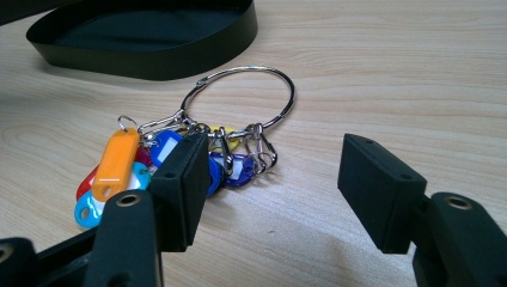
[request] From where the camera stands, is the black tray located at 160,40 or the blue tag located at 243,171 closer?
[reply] The blue tag is closer.
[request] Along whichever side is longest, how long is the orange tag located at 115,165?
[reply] Around 1.8 inches long.
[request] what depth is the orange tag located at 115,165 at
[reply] About 5.9 inches.
